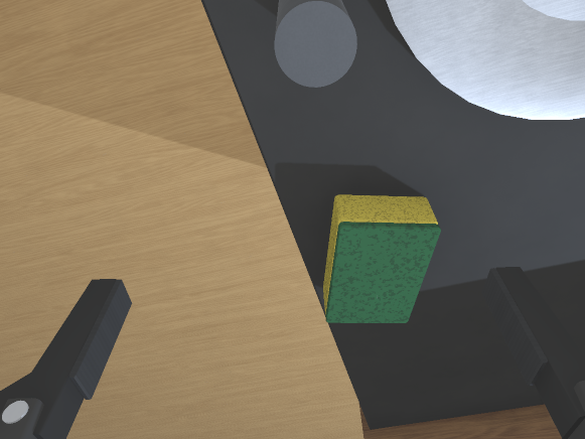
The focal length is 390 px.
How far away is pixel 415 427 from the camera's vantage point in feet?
1.841

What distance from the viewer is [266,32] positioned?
227 mm

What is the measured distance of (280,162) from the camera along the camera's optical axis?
283mm

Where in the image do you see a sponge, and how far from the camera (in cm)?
[377,258], 29.2 cm

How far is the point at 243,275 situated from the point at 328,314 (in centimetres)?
101.2

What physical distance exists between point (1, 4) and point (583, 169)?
3.374 ft

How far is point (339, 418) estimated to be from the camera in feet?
6.639

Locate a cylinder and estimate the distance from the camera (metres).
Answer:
[313,31], 0.151 metres

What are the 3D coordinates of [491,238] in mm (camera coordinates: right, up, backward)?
(172, -16, -332)

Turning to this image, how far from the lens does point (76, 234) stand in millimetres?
1201

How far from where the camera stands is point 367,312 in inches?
13.15

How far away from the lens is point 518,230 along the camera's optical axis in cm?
32.6

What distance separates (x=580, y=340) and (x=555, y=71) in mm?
348

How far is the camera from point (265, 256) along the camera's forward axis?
1265 mm

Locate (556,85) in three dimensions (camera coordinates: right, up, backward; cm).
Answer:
(16.2, 8.2, -23.4)
